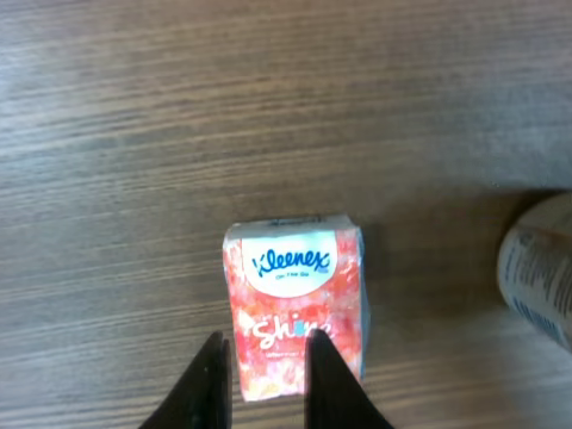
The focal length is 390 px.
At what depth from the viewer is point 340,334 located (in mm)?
141

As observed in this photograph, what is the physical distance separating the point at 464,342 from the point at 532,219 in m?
0.070

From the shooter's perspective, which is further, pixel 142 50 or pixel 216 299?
pixel 216 299

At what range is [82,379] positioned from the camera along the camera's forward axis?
183 millimetres

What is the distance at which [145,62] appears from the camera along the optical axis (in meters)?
0.155

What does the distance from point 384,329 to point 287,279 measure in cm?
8.0

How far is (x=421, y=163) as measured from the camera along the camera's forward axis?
6.87 inches

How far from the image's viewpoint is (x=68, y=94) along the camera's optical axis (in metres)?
0.154

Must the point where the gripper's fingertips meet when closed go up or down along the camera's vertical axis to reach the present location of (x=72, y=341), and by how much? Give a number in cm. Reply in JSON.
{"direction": "down", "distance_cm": 2.6}

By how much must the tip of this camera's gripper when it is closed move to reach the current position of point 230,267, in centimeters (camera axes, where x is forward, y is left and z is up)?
(4.3, 1.5, 1.5)

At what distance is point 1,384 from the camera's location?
0.179 metres

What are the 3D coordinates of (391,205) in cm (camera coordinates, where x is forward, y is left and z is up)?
(17.8, -4.8, 0.4)

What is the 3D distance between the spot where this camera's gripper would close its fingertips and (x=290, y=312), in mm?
45

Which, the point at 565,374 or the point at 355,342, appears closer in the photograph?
the point at 355,342

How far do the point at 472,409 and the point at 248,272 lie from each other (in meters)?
0.157

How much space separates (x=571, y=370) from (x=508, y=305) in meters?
0.056

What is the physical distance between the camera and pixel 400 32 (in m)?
0.162

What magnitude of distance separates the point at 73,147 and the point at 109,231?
39 mm

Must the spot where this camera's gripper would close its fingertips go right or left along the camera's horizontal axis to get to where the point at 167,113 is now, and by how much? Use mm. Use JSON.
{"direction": "left", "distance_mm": 45}

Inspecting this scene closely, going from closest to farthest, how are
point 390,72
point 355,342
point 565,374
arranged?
point 355,342
point 390,72
point 565,374

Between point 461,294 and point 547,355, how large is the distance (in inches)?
2.45

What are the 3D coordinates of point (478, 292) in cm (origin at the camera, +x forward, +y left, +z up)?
(19.2, -9.4, -3.8)

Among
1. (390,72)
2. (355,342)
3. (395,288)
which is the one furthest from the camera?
(395,288)

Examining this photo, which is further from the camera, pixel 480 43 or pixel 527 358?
pixel 527 358

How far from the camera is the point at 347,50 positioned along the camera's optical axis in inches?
6.36

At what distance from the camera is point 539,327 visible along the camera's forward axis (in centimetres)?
16.6

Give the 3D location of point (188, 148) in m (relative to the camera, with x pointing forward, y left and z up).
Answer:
(0.163, 0.041, 0.028)
